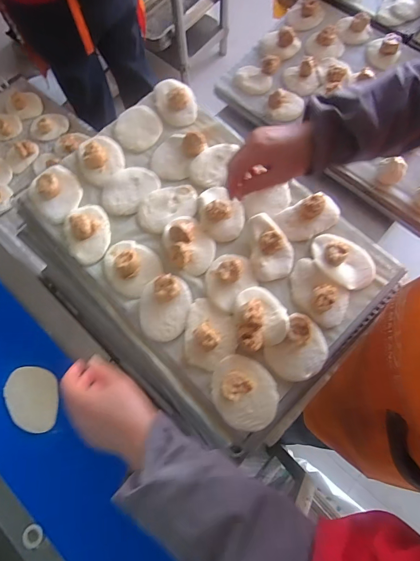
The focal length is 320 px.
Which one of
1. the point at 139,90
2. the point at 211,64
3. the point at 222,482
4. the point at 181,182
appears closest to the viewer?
the point at 222,482

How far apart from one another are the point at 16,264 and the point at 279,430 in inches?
23.19

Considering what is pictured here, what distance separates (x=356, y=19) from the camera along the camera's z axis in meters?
0.791

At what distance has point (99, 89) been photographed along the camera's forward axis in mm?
1152

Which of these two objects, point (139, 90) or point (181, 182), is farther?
point (139, 90)

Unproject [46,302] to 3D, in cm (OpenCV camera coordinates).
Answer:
(-32.2, 4.3, 63.8)

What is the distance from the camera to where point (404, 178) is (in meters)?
0.662

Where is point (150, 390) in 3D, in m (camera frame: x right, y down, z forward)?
(-0.115, 0.211, 0.624)

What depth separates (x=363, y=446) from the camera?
0.553 meters

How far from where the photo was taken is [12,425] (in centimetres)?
56.7

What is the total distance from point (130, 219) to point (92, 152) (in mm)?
147

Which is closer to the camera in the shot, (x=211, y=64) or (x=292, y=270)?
(x=292, y=270)

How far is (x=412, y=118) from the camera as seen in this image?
36.3 cm

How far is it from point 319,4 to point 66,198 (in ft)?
2.609

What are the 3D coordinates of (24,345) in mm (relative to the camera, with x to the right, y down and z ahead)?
(-348, 121, 607)

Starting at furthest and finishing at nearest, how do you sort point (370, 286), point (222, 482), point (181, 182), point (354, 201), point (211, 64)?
point (211, 64)
point (354, 201)
point (181, 182)
point (370, 286)
point (222, 482)

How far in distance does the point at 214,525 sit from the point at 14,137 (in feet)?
3.562

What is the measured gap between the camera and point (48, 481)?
550 mm

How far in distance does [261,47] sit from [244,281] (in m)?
0.621

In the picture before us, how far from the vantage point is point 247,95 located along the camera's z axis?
0.771 m

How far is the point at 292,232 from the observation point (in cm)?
57.4

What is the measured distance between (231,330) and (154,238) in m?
0.213
